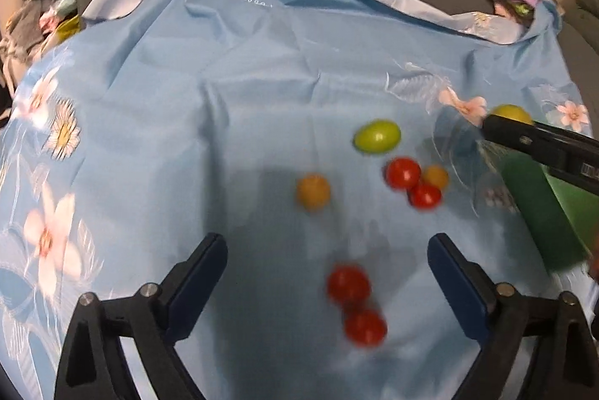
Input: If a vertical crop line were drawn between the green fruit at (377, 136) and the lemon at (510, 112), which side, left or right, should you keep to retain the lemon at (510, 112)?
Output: right
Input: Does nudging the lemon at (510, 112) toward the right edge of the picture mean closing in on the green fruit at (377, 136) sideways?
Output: no
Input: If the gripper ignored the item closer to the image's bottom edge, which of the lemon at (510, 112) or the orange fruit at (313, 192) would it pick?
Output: the lemon
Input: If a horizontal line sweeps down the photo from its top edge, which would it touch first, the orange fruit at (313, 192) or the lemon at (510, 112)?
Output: the lemon
